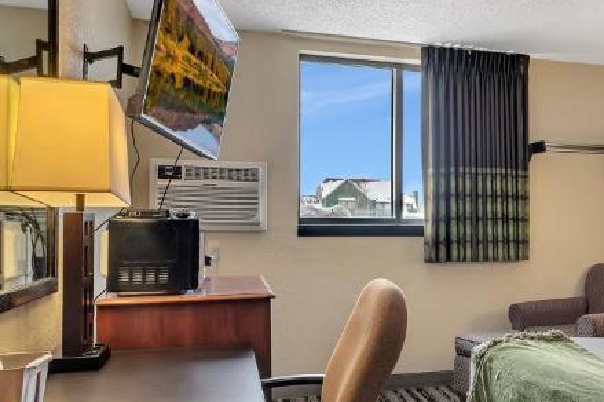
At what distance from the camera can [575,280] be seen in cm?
484

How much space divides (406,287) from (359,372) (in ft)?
10.1

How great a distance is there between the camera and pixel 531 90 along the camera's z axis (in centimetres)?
482

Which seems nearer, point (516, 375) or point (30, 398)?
point (30, 398)

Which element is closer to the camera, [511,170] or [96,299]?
[96,299]

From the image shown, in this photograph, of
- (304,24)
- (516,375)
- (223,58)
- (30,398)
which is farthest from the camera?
(304,24)

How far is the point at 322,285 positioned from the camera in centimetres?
459

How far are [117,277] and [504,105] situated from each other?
3.11m

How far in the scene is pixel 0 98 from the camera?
4.65ft

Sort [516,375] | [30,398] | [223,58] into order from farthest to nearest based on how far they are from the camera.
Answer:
[223,58]
[516,375]
[30,398]

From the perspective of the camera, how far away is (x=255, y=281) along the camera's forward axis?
316 centimetres

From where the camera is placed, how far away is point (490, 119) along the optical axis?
4.67m

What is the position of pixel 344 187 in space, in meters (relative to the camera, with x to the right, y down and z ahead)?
(0.32, -0.09, 4.76)

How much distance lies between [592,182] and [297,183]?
227 centimetres

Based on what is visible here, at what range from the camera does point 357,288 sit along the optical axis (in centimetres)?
459

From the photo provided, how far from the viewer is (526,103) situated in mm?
4717

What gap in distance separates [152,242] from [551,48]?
323cm

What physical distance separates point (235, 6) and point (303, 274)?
174 centimetres

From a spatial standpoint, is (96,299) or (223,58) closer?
(96,299)

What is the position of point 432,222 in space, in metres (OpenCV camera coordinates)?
(0.93, 0.15, 4.61)

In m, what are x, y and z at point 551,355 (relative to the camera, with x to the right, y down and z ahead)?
(0.90, 0.56, 2.29)

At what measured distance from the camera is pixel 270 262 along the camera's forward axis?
455 centimetres

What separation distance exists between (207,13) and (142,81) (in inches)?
28.2
